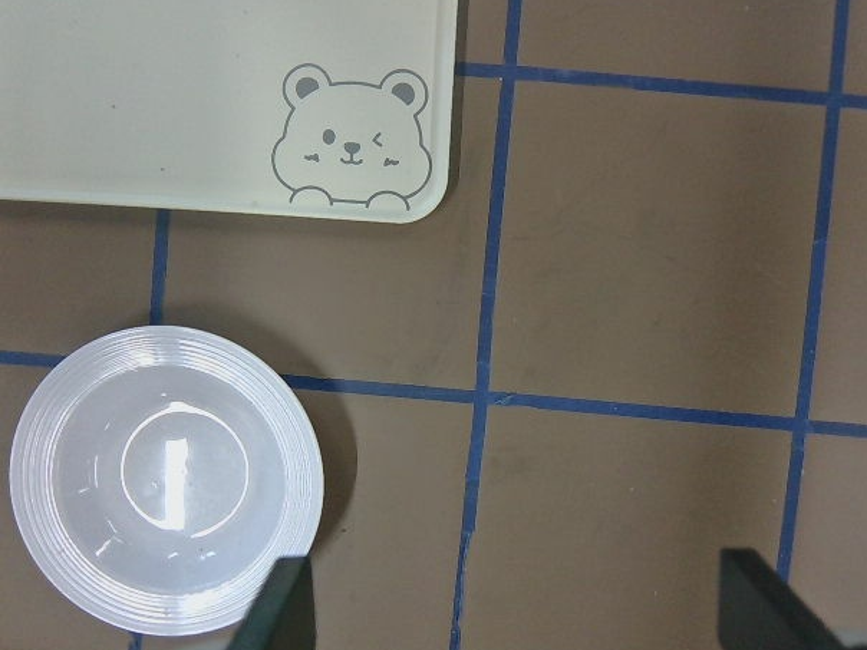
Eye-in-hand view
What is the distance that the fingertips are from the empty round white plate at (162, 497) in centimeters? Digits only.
41.8
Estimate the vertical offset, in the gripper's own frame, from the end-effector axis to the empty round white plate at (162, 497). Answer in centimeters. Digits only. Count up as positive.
-10.6
